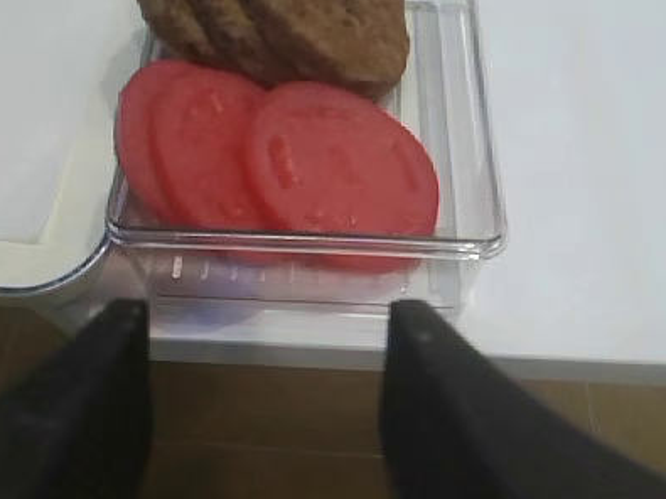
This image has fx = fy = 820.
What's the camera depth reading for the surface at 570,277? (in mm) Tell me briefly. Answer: Roughly 329 millimetres from the viewpoint.
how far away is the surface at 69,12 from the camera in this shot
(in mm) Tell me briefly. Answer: 390 millimetres.
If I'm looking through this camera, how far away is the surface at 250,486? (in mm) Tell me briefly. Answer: Roughly 1057 millimetres.
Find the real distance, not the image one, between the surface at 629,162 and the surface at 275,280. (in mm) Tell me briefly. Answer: It comes to 168 millimetres.
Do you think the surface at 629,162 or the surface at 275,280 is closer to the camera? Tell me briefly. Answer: Closer: the surface at 275,280
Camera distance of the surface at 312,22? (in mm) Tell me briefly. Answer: Close to 321 millimetres.
